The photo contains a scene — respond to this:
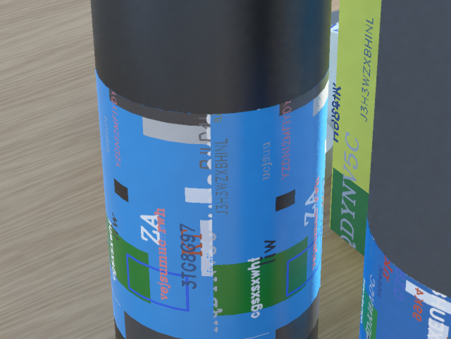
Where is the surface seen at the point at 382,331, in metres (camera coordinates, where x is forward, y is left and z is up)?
(0.329, -0.046, -0.047)

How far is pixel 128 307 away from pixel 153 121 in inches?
3.64

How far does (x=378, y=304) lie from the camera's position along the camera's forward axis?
328 mm

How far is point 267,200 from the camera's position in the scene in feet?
1.359

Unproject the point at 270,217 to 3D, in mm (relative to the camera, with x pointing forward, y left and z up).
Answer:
(418, -17, -18)

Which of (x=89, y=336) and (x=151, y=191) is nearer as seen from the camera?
(x=151, y=191)

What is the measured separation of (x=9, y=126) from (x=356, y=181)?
0.246 meters

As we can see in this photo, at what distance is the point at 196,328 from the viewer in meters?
0.439

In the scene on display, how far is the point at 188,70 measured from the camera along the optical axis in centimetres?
38.3

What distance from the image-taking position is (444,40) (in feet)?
0.886

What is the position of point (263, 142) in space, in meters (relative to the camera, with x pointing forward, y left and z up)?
(0.401, -0.014, 0.010)

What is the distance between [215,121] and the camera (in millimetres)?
392

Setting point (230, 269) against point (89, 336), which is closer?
point (230, 269)

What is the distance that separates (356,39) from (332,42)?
0.375ft

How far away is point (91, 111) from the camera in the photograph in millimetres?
725

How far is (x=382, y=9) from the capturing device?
0.297 metres

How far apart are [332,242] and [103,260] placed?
11.9cm

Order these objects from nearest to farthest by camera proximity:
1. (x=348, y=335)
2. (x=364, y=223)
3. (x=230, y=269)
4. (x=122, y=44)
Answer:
(x=122, y=44)
(x=230, y=269)
(x=348, y=335)
(x=364, y=223)

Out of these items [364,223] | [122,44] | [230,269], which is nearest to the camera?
[122,44]

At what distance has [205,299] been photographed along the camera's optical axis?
0.431m

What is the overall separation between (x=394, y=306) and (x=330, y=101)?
14.12 inches

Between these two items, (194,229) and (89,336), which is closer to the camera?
(194,229)

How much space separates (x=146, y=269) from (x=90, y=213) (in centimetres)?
19.4
